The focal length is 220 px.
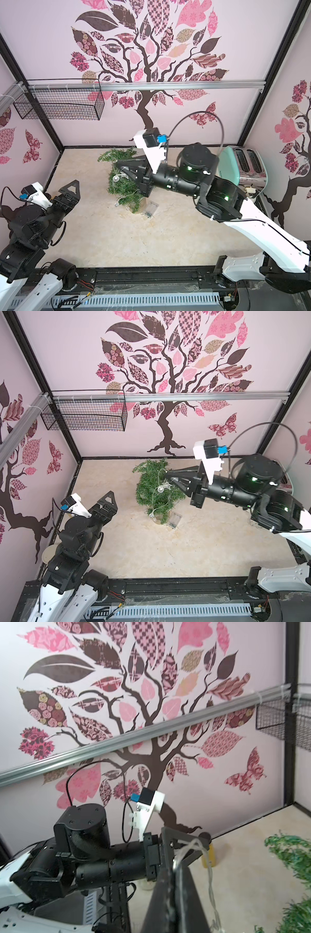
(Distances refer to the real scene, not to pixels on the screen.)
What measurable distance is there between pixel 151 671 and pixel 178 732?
192 millimetres

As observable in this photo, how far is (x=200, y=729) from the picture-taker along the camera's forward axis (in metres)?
0.702

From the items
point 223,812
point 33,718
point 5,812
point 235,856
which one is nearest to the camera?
point 33,718

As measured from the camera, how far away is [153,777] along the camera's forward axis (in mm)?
735

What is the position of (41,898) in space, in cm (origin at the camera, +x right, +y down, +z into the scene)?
(-18.1, 18.0, 38.5)

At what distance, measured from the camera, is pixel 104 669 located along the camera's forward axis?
574 mm

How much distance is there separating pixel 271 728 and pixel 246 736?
0.324ft

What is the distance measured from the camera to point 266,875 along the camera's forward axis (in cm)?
65.6

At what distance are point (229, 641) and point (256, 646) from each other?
0.101m

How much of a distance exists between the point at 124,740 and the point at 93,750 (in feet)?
0.302

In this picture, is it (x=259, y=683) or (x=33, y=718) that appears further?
(x=259, y=683)

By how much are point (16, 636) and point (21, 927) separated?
58.6 cm

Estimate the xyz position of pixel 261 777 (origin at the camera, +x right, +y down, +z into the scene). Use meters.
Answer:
(0.435, -0.005, 0.843)

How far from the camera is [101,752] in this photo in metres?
0.636

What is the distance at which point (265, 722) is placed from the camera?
2.419 ft

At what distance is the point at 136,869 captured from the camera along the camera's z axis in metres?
0.358

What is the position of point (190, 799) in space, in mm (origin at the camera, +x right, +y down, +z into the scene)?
(134, 74, 805)

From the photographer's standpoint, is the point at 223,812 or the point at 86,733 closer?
the point at 86,733

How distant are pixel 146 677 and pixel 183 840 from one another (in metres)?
0.445

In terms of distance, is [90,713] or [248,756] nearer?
[90,713]

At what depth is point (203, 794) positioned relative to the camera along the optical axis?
809 millimetres

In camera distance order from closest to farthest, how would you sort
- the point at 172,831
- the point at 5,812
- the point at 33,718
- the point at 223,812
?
the point at 172,831
the point at 33,718
the point at 5,812
the point at 223,812

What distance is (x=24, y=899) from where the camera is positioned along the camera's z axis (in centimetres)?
39.3
